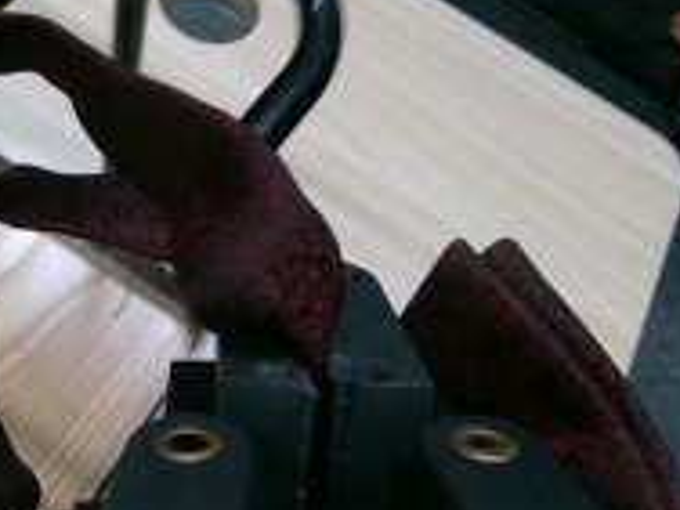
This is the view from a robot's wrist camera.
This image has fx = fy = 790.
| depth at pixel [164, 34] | 35.9cm |
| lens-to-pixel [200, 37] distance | 36.6cm |
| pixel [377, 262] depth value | 34.7cm |
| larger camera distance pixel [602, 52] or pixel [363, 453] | pixel [602, 52] |
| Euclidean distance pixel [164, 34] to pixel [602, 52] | 113.5cm |
